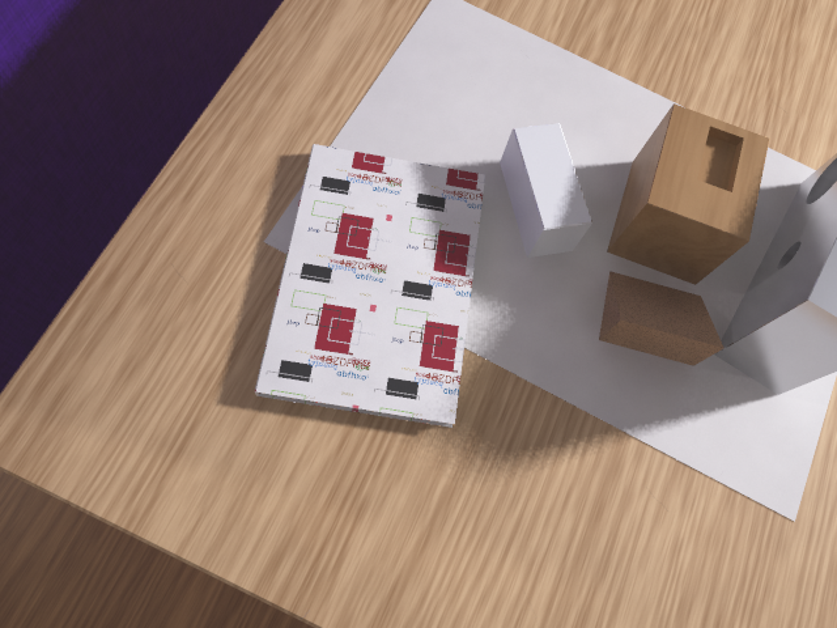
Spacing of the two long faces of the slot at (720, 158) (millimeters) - 24 mm
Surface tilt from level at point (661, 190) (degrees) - 0°
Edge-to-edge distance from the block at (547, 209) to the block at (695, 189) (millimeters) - 26 mm
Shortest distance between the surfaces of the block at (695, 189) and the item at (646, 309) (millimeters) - 7 mm
